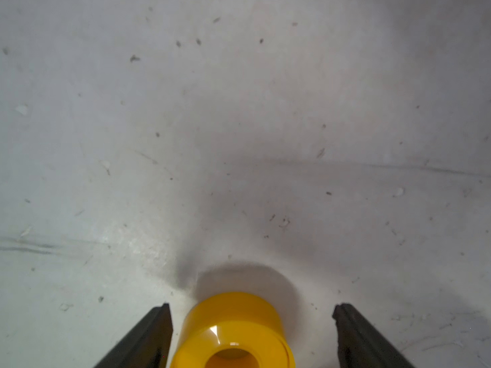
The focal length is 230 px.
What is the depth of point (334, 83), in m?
0.091
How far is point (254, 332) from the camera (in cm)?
9.8
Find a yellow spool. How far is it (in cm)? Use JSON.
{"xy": [239, 327], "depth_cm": 9.7}
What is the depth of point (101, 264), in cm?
10.4
